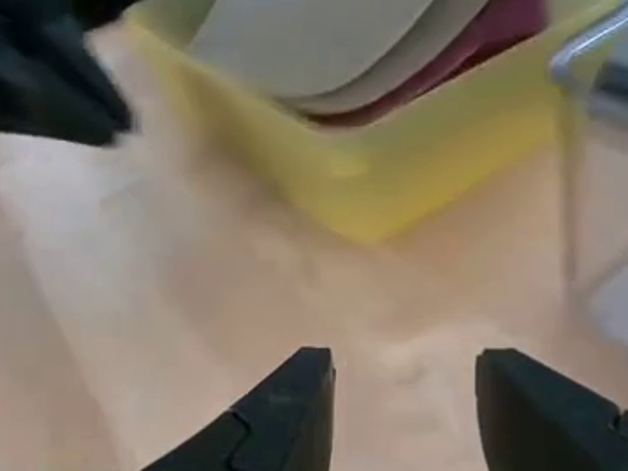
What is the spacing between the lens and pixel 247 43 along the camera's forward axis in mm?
300

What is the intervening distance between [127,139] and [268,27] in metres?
0.153

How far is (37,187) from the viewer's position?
37.5 cm

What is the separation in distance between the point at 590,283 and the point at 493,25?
0.515 feet

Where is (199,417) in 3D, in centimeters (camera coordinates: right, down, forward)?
(-4.3, 7.0, 21.7)

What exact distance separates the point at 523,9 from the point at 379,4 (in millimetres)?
83

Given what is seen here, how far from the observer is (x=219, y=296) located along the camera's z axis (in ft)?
0.874

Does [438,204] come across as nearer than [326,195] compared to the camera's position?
No

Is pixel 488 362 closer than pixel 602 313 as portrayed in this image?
Yes

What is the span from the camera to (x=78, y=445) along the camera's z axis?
0.716ft

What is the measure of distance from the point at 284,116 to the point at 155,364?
4.60 inches

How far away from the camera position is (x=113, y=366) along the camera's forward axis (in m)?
0.245

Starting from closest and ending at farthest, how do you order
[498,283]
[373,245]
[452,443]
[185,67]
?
[452,443]
[498,283]
[373,245]
[185,67]

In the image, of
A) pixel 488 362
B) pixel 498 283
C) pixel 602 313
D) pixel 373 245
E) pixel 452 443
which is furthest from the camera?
pixel 373 245

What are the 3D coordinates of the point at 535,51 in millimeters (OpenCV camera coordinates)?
(100, -82, 254)

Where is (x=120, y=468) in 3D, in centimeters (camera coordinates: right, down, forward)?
(-7.0, 8.5, 20.6)

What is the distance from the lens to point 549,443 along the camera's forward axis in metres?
0.072

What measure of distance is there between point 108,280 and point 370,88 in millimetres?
163

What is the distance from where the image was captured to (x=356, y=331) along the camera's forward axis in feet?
0.771

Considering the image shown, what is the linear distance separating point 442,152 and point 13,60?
184mm

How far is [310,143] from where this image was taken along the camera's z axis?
0.763 feet

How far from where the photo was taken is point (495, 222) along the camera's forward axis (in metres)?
0.268

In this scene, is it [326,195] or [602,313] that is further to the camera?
[326,195]
